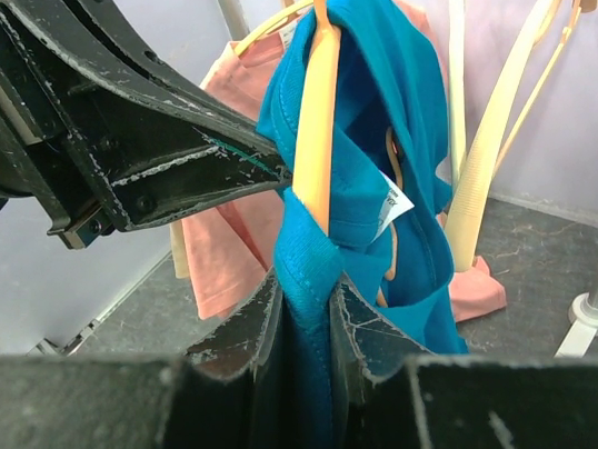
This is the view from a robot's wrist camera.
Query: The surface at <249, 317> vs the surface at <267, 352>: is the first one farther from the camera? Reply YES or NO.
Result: YES.
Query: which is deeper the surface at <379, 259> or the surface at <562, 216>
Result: surface at <562, 216>
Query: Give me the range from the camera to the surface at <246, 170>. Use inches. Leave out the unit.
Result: 7.2
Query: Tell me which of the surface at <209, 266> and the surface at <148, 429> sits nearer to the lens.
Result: surface at <148, 429>
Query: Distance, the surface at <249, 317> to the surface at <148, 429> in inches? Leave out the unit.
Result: 2.6
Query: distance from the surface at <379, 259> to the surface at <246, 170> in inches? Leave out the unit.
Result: 2.6
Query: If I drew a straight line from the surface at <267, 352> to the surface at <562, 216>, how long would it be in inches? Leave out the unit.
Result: 32.2
